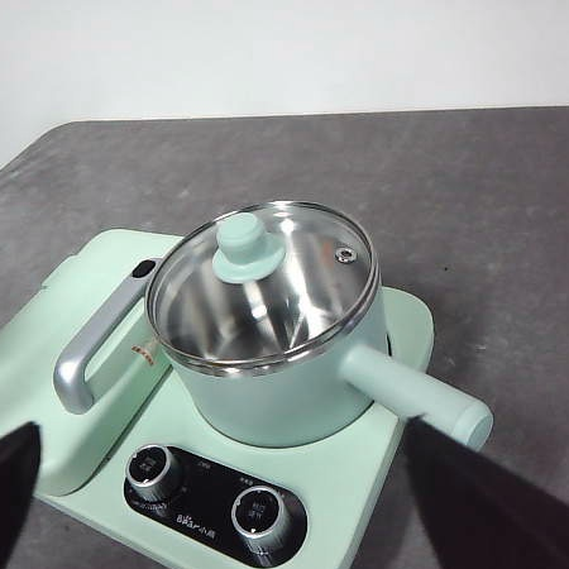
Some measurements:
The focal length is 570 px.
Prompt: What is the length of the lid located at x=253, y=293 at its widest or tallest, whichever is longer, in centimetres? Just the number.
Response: 15.0

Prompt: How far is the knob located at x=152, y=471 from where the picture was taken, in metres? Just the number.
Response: 0.378

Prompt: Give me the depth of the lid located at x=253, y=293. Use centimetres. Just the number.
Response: 35.3

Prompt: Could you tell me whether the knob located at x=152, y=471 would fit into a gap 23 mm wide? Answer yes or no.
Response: no

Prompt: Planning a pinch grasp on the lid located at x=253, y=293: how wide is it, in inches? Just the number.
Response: 4.0

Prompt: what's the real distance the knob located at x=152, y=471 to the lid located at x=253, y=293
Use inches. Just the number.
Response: 5.4

